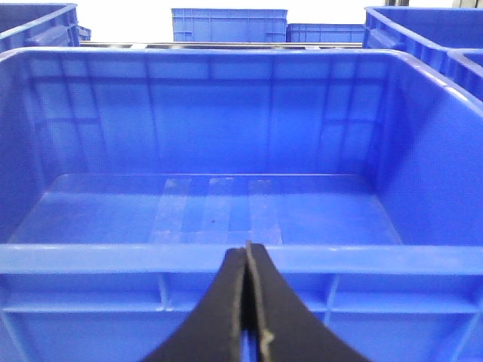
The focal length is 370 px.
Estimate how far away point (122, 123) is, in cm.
44.6
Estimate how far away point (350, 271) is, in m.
0.139
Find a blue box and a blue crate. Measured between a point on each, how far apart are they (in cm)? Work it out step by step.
Blue box: at (401, 29), depth ≈ 53.3 cm
Blue crate: at (222, 26), depth ≈ 142.5 cm
Difference in the image plane ≈ 46.3 cm
Depth difference = 142.5 - 53.3 = 89.2 cm
Total distance = √(difference in the image plane² + depth difference²) = √(46.3² + 89.2²) = 100.5 cm
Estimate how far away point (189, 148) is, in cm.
46.5
